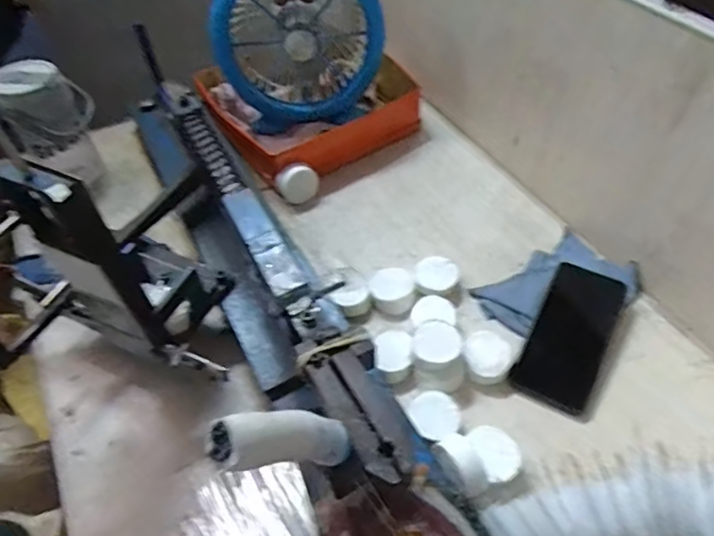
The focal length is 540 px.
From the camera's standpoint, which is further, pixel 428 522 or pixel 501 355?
pixel 501 355

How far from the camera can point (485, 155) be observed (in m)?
0.740

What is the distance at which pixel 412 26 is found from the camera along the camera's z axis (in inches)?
32.36

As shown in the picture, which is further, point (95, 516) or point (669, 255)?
point (669, 255)

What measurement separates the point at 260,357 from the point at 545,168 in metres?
0.425

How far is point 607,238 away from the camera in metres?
0.620

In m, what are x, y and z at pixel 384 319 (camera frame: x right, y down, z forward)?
(0.030, 0.058, 0.594)

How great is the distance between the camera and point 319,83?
85.2 centimetres

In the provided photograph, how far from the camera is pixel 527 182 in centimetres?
70.9

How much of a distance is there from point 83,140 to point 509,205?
0.553 meters

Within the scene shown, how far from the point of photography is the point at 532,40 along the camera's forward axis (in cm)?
61.4

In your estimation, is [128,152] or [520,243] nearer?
[520,243]

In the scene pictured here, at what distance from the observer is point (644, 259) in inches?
22.64

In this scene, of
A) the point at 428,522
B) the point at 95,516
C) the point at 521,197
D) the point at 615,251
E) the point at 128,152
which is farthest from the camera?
the point at 128,152

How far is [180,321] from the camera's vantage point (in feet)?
1.618

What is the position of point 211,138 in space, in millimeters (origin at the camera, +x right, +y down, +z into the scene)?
(-149, -133, 554)

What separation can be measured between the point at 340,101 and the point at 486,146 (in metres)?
0.221

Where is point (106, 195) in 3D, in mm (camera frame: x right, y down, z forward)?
(-336, -97, 726)

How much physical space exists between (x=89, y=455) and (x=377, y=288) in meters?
0.327

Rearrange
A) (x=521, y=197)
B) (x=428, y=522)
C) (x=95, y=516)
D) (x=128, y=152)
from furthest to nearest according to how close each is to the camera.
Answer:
(x=128, y=152), (x=521, y=197), (x=95, y=516), (x=428, y=522)

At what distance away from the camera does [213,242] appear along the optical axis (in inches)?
23.31

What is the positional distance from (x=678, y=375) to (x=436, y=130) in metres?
0.450

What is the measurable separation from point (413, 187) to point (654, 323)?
0.329 m
